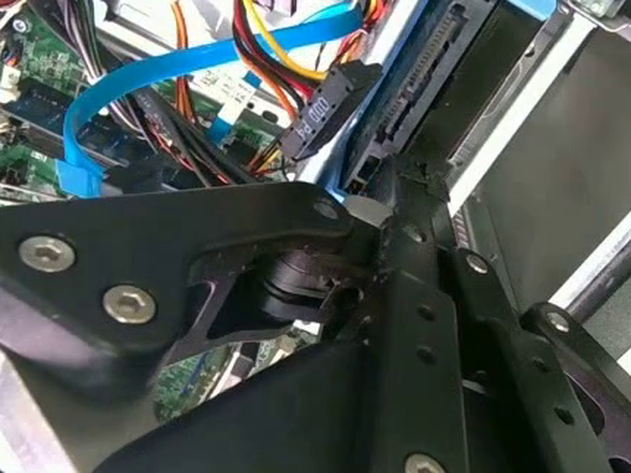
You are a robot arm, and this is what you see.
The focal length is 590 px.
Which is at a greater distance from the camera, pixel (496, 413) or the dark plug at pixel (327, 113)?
dark plug at pixel (327, 113)
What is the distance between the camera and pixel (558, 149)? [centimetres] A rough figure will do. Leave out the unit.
24
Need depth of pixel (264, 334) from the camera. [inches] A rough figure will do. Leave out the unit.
4
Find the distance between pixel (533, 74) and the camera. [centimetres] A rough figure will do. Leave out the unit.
14
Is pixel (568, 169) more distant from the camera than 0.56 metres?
No.
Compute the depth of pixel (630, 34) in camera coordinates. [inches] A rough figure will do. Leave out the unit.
5
